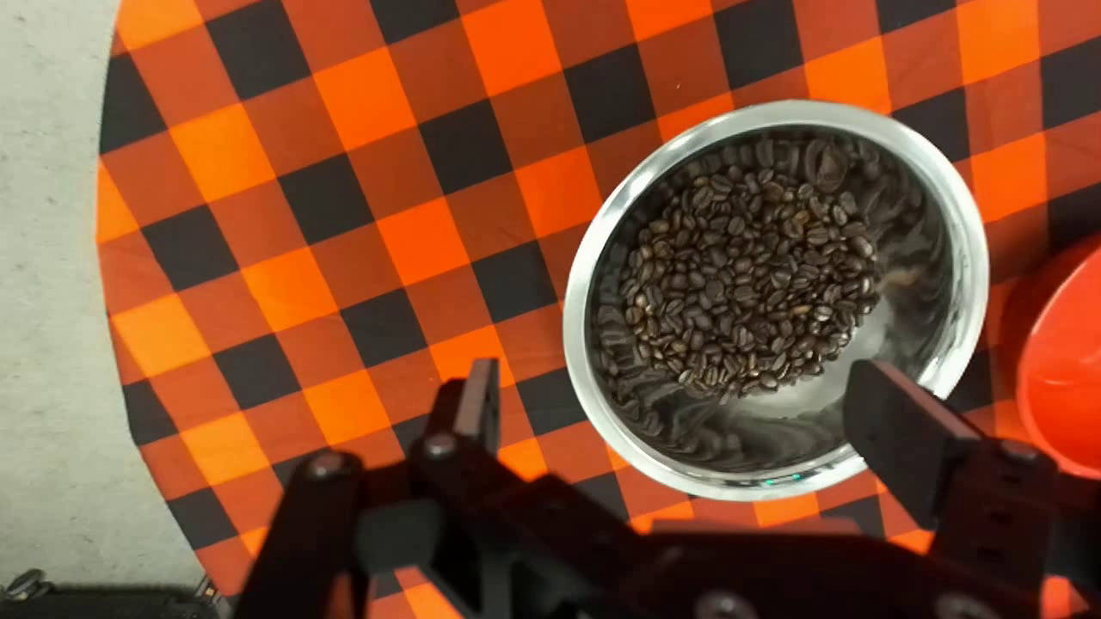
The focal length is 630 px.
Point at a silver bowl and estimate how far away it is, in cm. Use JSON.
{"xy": [796, 456], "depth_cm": 33.9}
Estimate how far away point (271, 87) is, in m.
0.32
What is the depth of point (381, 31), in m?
0.31
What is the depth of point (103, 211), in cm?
33.9
